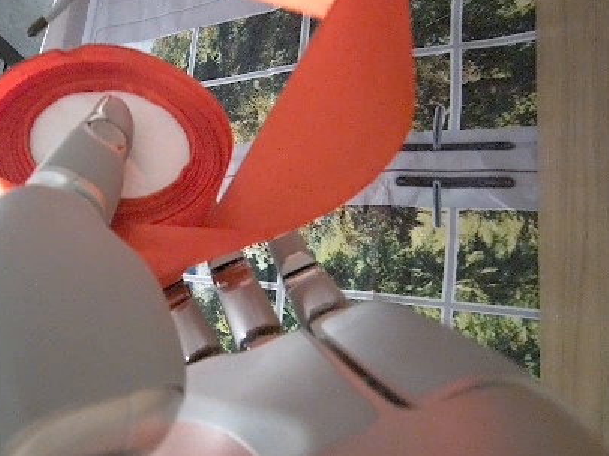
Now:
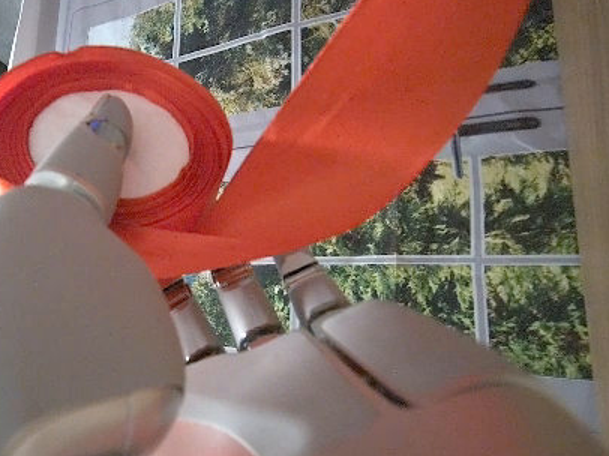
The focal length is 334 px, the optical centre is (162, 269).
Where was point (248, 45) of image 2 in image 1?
[256, 80]
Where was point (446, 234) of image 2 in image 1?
[421, 277]
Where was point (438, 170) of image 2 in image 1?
[419, 217]
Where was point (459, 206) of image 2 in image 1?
[435, 252]
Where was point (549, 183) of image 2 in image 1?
[518, 240]
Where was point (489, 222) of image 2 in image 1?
[461, 271]
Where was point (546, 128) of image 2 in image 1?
[520, 189]
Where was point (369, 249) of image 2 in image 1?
[350, 284]
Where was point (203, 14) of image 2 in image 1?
[217, 46]
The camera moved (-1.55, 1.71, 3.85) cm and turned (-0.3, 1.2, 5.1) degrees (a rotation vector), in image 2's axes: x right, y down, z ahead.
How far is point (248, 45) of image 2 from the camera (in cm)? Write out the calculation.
Match in image 1: (256, 80)
Lens distortion: small, but non-square pixels can throw off triangulation
Depth by eye ≈ 53.5 cm
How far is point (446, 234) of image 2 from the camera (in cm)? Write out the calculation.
Match in image 1: (421, 277)
Lens distortion: small
Corrected for the turn = (421, 277) rotated by (0.3, -1.2, -5.1) degrees = (410, 253)
Shift in x = 410 − 446 = -36 px
Pixels from centre = 410 − 162 = 248 px
Depth = (focal length × move right − pixels from centre × move ahead) ÷ shift = (334 × (-1.55) − 248 × 3.85) ÷ (-36) = (-517.7 − 954.8) ÷ (-36) = -1472.5 ÷ (-36) = 40.9 cm
